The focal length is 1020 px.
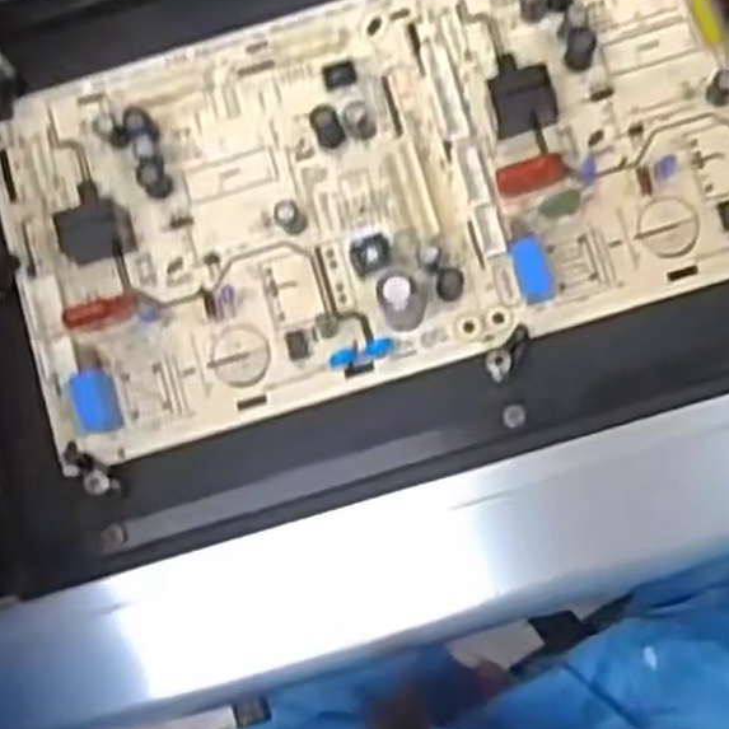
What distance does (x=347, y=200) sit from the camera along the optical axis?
1.130 feet

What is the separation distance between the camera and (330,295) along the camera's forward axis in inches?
13.36

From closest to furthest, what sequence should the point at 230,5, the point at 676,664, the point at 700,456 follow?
1. the point at 676,664
2. the point at 230,5
3. the point at 700,456

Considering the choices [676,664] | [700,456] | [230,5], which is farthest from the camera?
[700,456]

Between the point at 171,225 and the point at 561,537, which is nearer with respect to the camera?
the point at 171,225

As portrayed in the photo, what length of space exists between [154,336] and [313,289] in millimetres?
55

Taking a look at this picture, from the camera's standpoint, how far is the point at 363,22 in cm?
35.6

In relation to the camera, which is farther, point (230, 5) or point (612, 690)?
point (230, 5)

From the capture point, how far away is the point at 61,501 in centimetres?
33.5

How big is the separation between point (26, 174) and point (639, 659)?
0.27 metres

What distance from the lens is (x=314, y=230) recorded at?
1.130ft

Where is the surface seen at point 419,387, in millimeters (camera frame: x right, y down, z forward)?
(18, 8, 332)

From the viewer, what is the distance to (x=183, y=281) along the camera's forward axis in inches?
13.65

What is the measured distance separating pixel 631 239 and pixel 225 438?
146mm

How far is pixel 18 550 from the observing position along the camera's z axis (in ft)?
1.09

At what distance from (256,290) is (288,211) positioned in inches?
1.10

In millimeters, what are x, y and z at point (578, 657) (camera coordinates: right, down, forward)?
(76, 104, 350)

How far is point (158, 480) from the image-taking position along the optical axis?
0.33 meters

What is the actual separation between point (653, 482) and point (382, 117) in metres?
0.33

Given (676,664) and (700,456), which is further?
(700,456)

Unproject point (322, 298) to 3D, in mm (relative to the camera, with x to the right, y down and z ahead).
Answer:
(-13, -21, 340)

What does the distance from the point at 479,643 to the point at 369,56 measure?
1.135 feet

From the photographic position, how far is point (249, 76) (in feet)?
1.17
